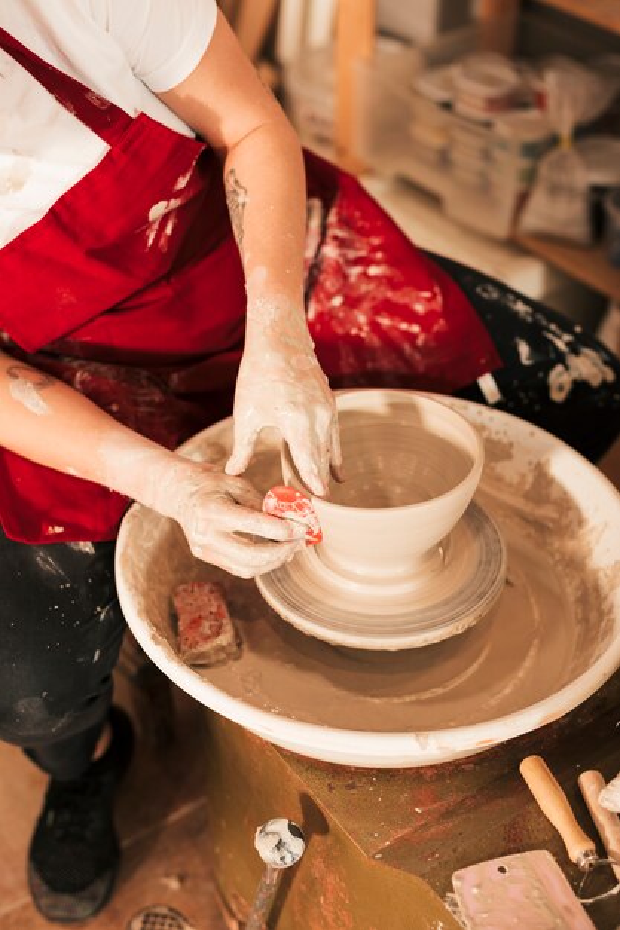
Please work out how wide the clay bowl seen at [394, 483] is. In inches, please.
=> 7.1 in.
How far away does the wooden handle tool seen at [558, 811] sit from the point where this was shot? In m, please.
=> 1.341 m.
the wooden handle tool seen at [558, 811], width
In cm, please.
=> 2.1 cm.
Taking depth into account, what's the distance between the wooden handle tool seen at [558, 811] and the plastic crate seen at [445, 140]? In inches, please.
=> 59.4 in.
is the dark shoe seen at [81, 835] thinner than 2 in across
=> No.
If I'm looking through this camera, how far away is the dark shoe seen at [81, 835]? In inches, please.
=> 68.9 in.
